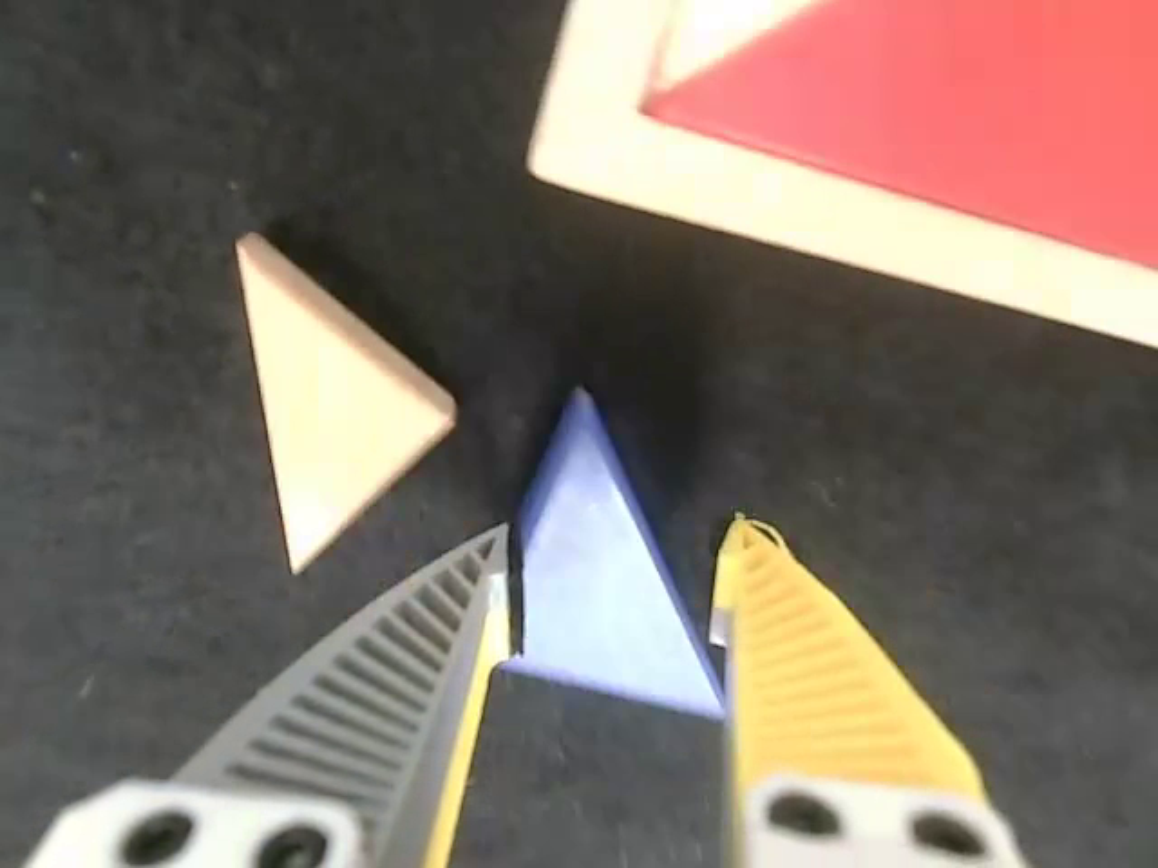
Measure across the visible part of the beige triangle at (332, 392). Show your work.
True span ≈ 2.2 cm
Edges: (263, 405), (429, 376)
Span in pixels = √((429 − 263)² + (405 − 376)²) = 169 px
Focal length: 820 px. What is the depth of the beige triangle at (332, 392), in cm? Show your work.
Distance from the camera = focal length × true span ÷ span in pixels = 820 × 2.2 ÷ 169 = 10.7 cm
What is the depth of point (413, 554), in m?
0.129
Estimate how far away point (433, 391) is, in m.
0.114
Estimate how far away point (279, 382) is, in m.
0.108
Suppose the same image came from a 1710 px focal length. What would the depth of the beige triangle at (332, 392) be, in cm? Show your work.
Distance from the camera = focal length × true span ÷ span in pixels = 1710 × 2.2 ÷ 169 = 22.3 cm
